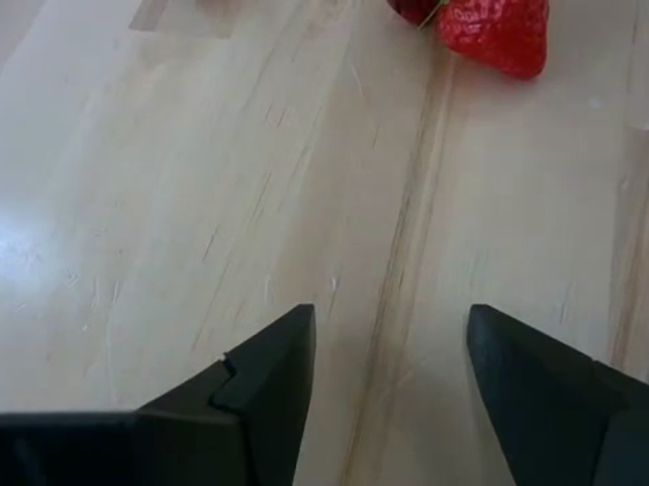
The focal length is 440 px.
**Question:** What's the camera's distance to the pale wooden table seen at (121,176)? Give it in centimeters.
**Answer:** 14.8 cm

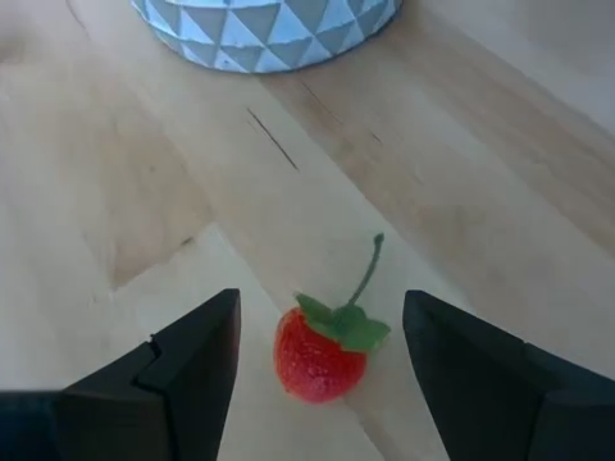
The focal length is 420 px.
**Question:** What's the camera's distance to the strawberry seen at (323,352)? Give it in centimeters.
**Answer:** 11.0 cm

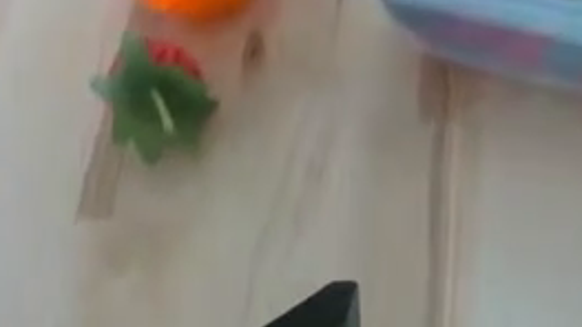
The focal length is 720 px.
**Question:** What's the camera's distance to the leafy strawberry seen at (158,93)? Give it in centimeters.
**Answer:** 23.7 cm

